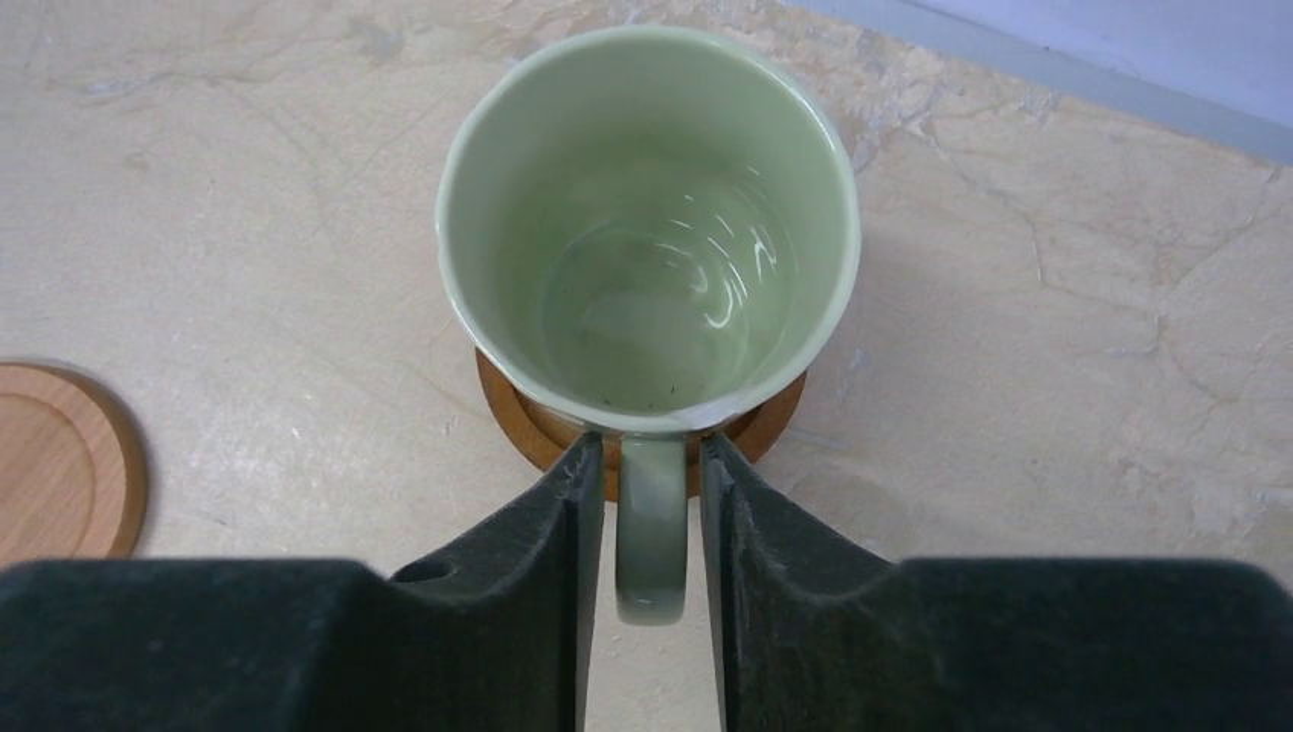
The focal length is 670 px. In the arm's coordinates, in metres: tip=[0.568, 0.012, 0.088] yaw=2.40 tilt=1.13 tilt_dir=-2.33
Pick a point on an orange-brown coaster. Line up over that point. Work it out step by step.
Orange-brown coaster: at (540, 433)
Where the gripper would land: (651, 444)
Error right in the picture ≈ -0.033 m
Error up in the picture ≈ 0.011 m
Picture right, in the arm's axes = (cos(yaw), sin(yaw)) = (cos(2.40), sin(2.40)) = (-0.737, 0.675)
Picture up, in the arm's axes = (-sin(yaw), cos(yaw)) = (-0.675, -0.737)
Move = error right × picture right + error up × picture up = -0.033 × (-0.737, 0.675) + 0.011 × (-0.675, -0.737) = (0.017, -0.030) m
Goal = tip + move = (0.568, 0.012) + (0.017, -0.030) = (0.585, -0.018) m
Length of the move = √(0.017² + (-0.030)²) = 0.034 m
Lined up already (within 0.02 m)? 0.034 ≥ 0.02, so no
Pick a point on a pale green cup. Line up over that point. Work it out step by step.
Pale green cup: at (648, 224)
Where the gripper would land: (651, 444)
Error right in the picture ≈ 0.000 m
Error up in the picture ≈ 0.067 m
Picture right, in the arm's axes = (cos(yaw), sin(yaw)) = (cos(2.40), sin(2.40)) = (-0.737, 0.675)
Picture up, in the arm's axes = (-sin(yaw), cos(yaw)) = (-0.675, -0.737)
Move = error right × picture right + error up × picture up = 0.000 × (-0.737, 0.675) + 0.067 × (-0.675, -0.737) = (-0.045, -0.049) m
Goal = tip + move = (0.568, 0.012) + (-0.045, -0.049) = (0.523, -0.037) m
Length of the move = √((-0.045)² + (-0.049)²) = 0.067 m
Lined up already (within 0.02 m)? 0.067 ≥ 0.02, so no
